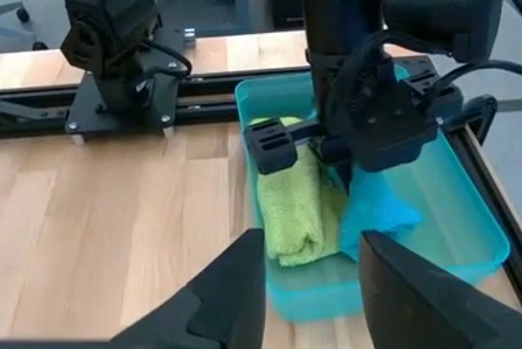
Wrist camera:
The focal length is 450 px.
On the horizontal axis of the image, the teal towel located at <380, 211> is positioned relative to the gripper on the right.
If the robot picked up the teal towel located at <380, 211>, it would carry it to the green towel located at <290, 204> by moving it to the left in the frame.
